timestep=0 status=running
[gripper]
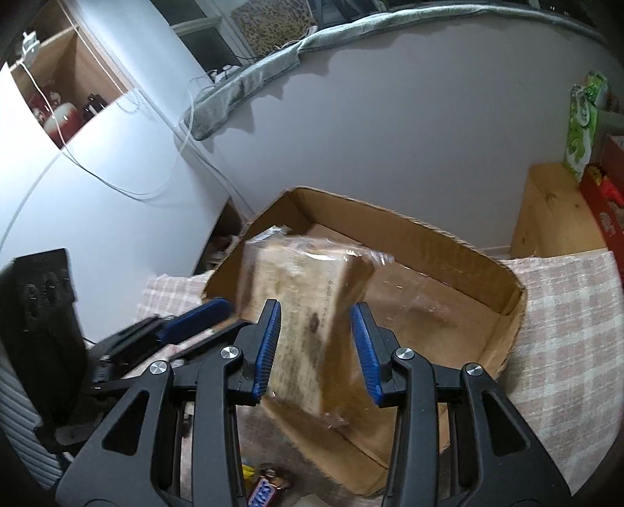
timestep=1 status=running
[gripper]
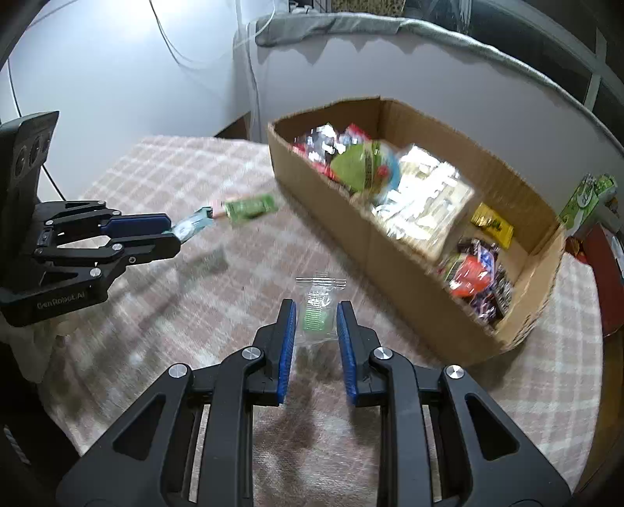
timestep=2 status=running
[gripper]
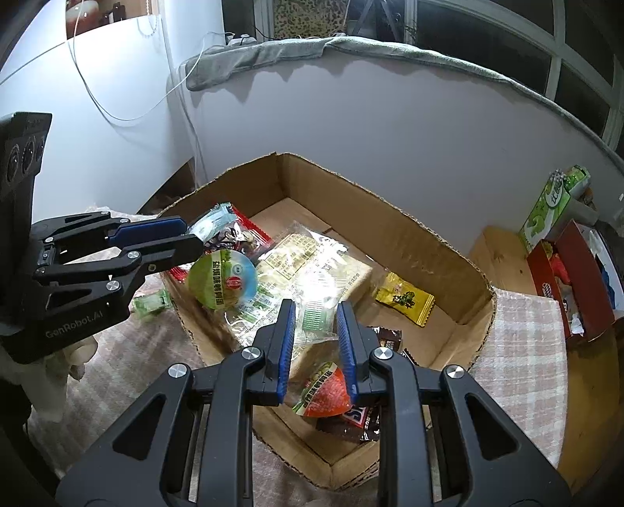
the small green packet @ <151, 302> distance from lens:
7.7 inches
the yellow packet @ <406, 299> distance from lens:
7.1 inches
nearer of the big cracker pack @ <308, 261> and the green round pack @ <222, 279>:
The green round pack
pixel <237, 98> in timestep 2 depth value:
20.7 inches
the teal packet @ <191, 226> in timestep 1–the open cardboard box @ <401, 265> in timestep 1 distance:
5.7 inches
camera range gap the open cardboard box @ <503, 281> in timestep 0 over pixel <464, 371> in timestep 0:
2.5 inches
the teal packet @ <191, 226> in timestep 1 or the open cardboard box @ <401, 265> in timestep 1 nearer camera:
The open cardboard box
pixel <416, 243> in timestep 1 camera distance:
5.8 inches
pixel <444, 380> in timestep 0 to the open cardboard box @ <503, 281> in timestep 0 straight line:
4.2 inches
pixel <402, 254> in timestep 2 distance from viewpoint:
7.6 inches
